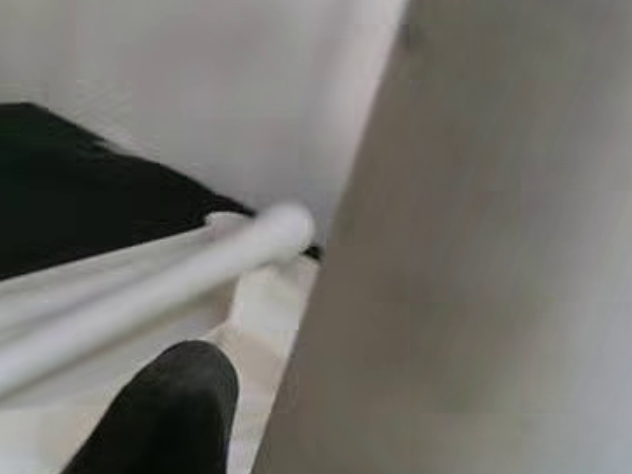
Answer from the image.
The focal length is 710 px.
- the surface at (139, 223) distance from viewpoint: 74.4 centimeters
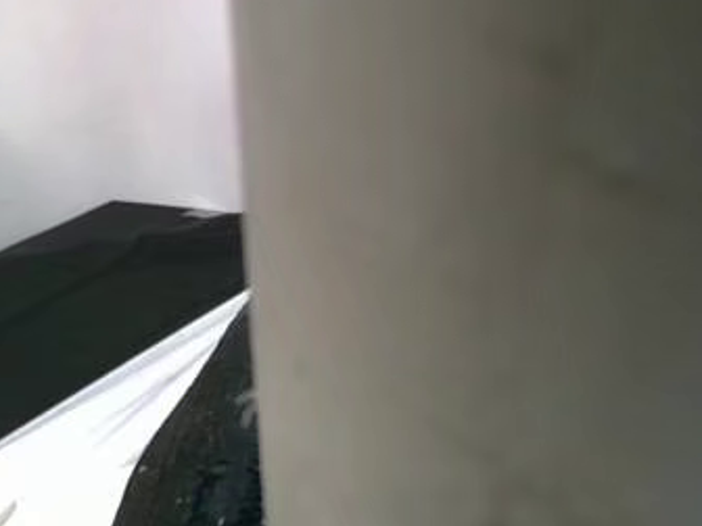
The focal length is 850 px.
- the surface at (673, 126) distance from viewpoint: 4.7 centimeters
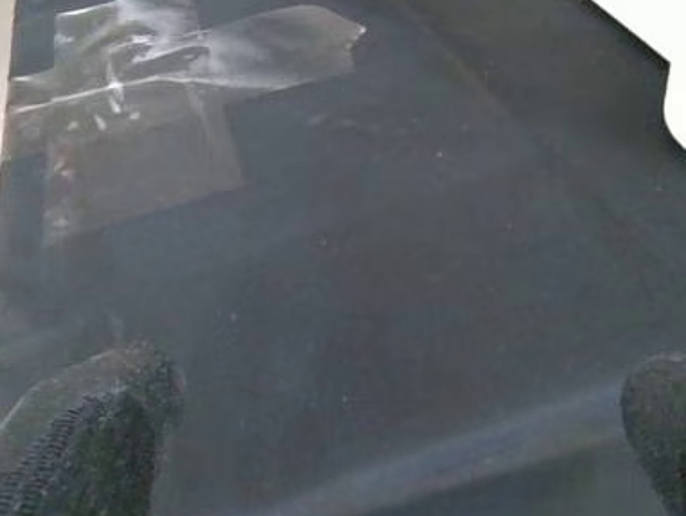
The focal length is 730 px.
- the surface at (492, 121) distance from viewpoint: 26.9 centimeters
